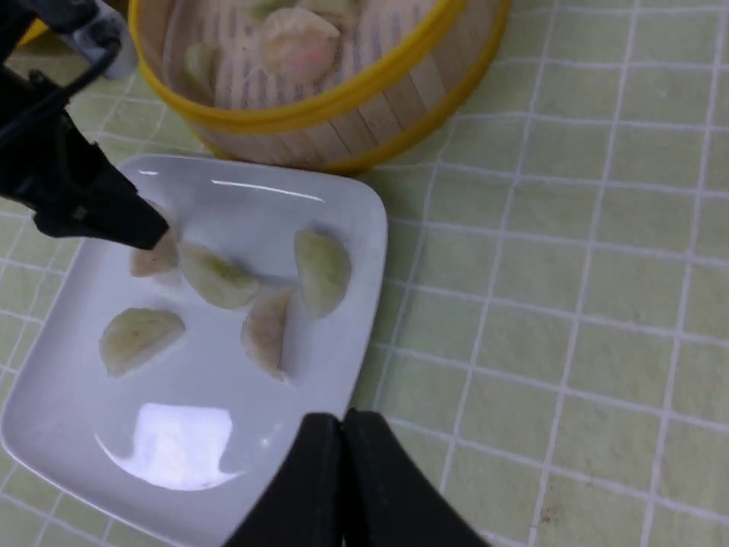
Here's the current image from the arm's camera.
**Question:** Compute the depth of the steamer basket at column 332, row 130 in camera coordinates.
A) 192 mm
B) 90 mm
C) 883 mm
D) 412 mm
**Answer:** D) 412 mm

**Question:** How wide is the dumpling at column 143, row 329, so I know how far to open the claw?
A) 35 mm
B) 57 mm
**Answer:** A) 35 mm

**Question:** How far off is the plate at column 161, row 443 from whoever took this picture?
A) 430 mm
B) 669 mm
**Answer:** A) 430 mm

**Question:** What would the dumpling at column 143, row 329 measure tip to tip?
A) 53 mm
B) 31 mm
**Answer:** A) 53 mm

